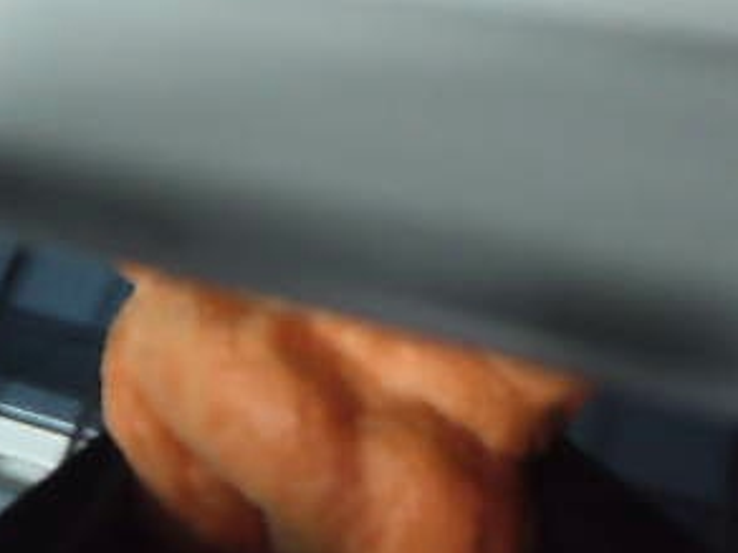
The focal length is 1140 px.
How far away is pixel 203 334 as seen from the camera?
0.305 feet

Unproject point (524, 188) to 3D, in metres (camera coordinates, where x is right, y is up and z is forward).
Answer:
(0.008, 0.005, 0.061)

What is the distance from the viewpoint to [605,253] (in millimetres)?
69

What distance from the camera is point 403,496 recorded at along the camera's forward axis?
91 mm

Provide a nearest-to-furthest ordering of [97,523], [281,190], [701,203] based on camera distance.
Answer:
[701,203] < [281,190] < [97,523]

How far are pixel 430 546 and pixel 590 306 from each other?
25 millimetres

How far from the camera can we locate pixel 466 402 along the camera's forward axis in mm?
94

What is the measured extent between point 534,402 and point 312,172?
30 mm

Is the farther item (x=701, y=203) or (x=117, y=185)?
(x=117, y=185)

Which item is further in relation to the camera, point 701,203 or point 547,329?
point 547,329

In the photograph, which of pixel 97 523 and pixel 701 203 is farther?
pixel 97 523

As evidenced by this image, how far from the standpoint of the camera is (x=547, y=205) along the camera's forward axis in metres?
0.062

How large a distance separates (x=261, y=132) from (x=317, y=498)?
30 mm

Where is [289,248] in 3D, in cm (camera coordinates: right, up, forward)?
(-0.6, 0.2, 8.3)

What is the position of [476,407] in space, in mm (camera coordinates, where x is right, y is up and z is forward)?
(9, -11, 94)

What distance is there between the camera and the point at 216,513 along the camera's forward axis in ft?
0.311

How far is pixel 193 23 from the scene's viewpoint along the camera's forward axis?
72 mm

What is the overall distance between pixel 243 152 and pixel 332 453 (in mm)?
26

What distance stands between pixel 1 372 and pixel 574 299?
16.7 cm

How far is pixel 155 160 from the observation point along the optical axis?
84 millimetres

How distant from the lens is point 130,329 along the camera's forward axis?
3.79 inches

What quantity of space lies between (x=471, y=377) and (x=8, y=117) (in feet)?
0.138

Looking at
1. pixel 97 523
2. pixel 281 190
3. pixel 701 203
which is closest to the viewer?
pixel 701 203
